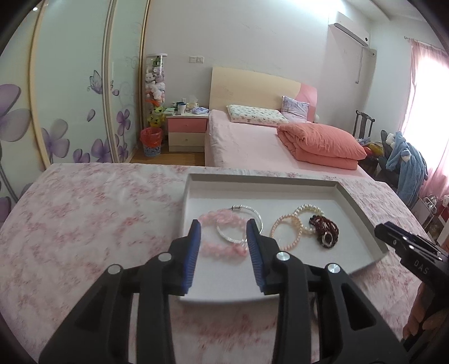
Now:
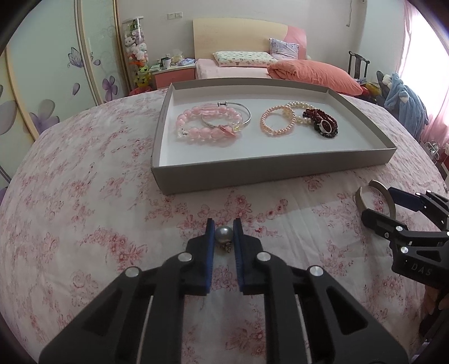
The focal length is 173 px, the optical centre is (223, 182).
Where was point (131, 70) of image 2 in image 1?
[146, 108]
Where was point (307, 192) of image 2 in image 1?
hidden
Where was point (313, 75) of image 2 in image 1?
[321, 142]
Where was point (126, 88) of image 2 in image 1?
[138, 125]
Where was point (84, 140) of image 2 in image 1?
[96, 210]
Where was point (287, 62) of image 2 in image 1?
[297, 125]
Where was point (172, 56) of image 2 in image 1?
[187, 101]
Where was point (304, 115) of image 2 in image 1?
[310, 223]
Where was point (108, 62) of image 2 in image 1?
[126, 93]
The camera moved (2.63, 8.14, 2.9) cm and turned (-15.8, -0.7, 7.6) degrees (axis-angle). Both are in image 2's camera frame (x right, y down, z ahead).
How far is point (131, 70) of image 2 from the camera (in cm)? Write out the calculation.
Match in image 1: (146, 108)
Lens distortion: too large to triangulate
Estimated depth ≈ 150.9 cm
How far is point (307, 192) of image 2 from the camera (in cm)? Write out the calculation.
Match in image 1: hidden, so can't triangulate
Estimated depth ≈ 15.0 cm
